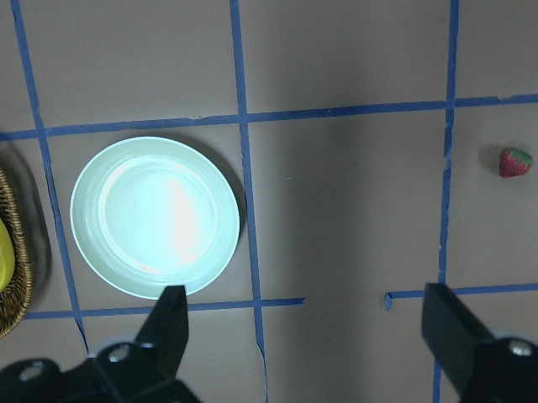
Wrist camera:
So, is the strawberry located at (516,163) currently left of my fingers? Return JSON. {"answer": false}
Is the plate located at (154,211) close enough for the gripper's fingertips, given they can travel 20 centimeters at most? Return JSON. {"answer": false}
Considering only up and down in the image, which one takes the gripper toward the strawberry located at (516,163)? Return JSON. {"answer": "up"}
